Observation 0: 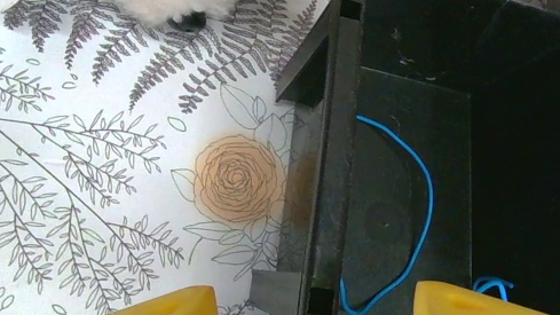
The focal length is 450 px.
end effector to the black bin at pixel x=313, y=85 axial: 0.109 m
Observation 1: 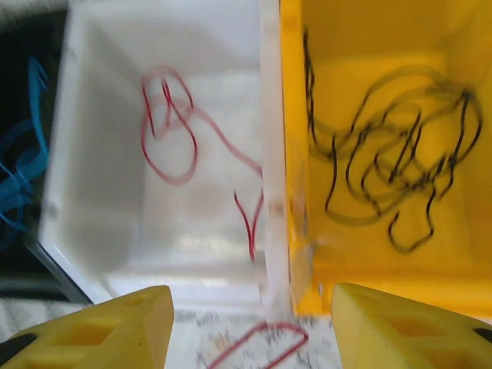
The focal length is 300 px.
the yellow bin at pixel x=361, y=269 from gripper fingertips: 0.119 m
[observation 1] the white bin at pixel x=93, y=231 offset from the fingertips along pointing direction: 0.073 m
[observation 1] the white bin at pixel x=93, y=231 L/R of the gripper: left
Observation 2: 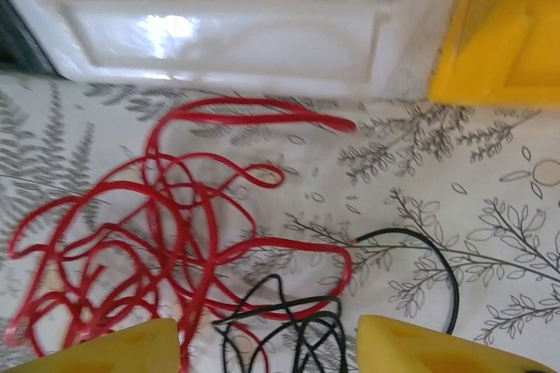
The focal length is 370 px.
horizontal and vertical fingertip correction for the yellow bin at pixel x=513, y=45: right: 0.055 m and up: 0.068 m
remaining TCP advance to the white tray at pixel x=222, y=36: 0.044 m
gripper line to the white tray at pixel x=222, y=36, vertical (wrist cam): up: 0.069 m
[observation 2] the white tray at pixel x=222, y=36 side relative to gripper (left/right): left
